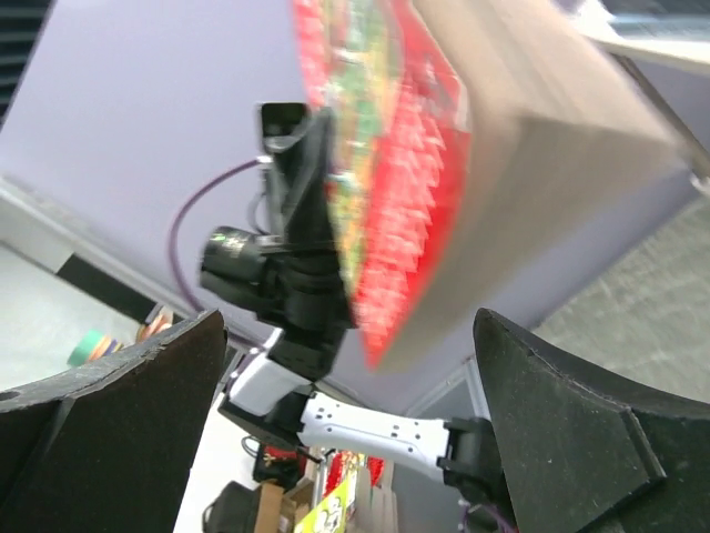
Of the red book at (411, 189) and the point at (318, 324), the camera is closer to the red book at (411, 189).
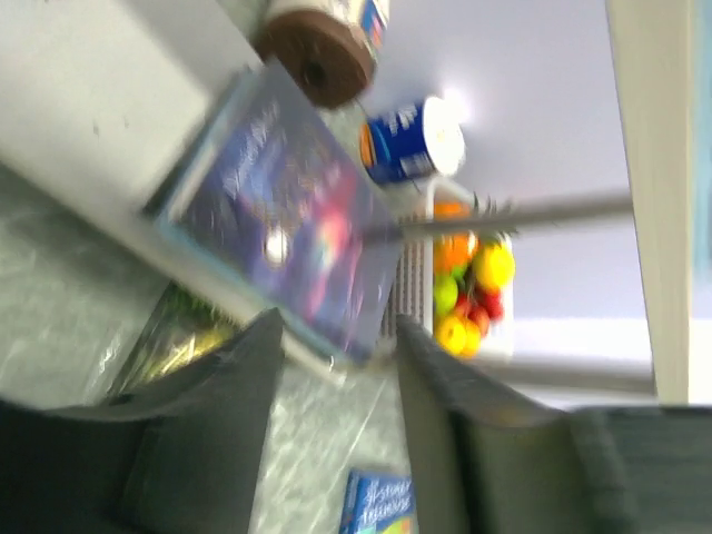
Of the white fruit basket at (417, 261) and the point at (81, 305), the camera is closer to the point at (81, 305).
